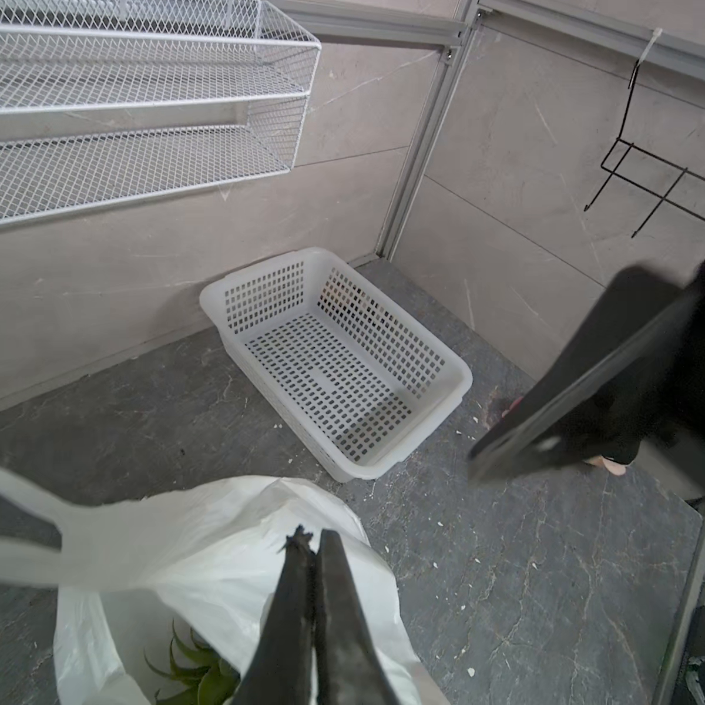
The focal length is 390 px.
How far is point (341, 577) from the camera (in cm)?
8.3
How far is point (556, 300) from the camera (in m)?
0.737
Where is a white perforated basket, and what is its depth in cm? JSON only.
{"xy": [358, 375], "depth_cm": 66.3}
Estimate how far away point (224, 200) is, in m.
0.599
